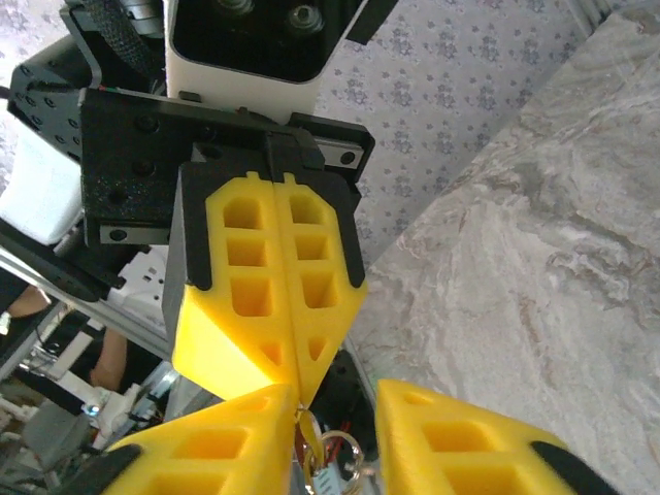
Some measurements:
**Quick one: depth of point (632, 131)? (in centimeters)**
Looks like 48.9 centimeters.

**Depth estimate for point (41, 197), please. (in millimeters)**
Depth: 321 millimeters.

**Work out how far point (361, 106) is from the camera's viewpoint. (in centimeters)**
It's 73.3 centimeters away.

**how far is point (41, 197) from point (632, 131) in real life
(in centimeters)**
Best guess: 63.4 centimeters.

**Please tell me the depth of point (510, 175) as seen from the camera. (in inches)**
I'd estimate 24.1 inches.

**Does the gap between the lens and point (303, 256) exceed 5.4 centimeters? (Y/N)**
Y

